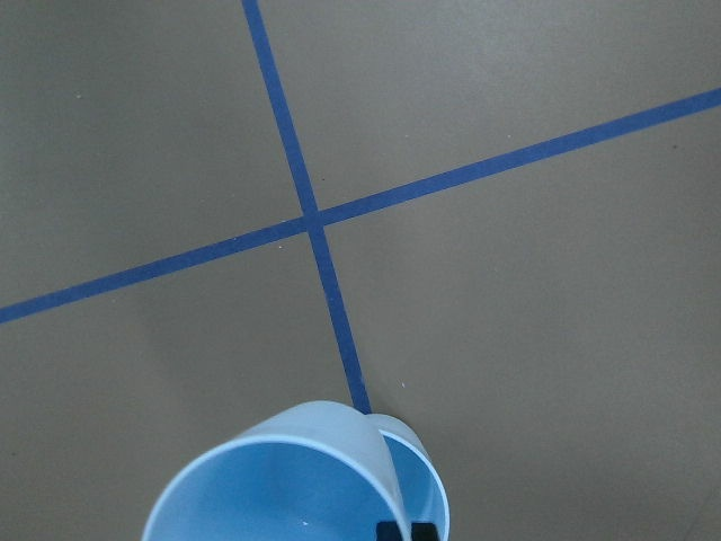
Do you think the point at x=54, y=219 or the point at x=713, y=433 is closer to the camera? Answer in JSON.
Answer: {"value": "point at x=713, y=433"}
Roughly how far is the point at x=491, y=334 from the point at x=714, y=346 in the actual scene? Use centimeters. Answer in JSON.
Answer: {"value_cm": 12}
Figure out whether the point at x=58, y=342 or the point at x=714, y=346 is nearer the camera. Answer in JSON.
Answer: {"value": "point at x=714, y=346"}
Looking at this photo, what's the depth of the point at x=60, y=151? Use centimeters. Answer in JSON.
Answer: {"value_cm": 35}
